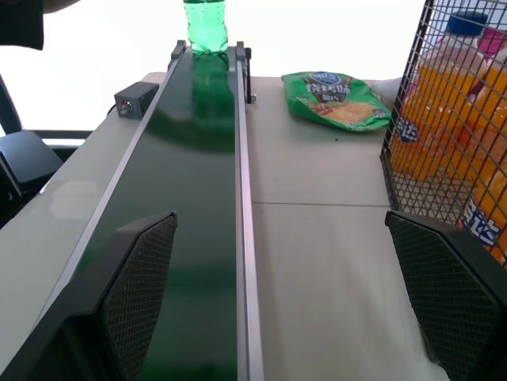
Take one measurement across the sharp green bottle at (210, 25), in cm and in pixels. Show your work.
True size ≈ 5.6 cm
Endpoints: (188, 28), (224, 24)
Size in pixels = sqrt((224 - 188)^2 + (28 - 24)^2) = 36 px
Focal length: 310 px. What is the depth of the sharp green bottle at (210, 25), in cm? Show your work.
Distance from the camera = focal length * true size / size in pixels = 310 * 5.6 / 36 = 48.2 cm
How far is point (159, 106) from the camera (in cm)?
32.2
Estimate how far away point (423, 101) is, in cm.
29.7
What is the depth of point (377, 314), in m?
0.211
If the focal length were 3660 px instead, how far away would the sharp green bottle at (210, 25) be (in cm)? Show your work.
Distance from the camera = focal length * true size / size in pixels = 3660 * 5.6 / 36 = 569.3 cm
